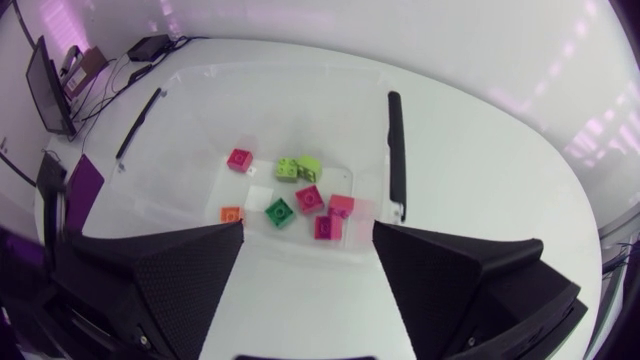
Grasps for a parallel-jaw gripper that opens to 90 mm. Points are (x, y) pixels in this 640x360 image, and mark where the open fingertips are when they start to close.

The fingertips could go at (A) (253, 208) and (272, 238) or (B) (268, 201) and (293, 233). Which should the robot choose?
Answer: B

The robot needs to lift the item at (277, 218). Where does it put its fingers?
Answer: [[272, 200], [290, 232]]

